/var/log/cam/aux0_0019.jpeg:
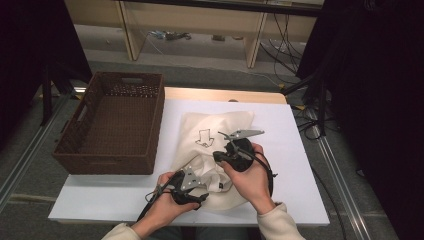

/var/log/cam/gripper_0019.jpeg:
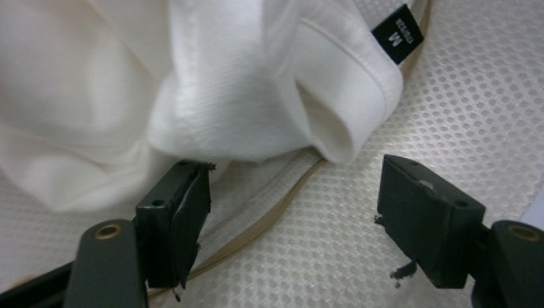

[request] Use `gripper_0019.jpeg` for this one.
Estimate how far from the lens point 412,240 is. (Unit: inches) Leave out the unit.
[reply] 2.9
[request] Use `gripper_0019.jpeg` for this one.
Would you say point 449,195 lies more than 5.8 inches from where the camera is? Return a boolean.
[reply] False
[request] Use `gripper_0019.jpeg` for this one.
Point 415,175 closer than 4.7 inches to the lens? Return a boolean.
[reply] True
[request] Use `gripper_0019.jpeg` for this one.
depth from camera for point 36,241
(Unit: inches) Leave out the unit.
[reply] 4.2
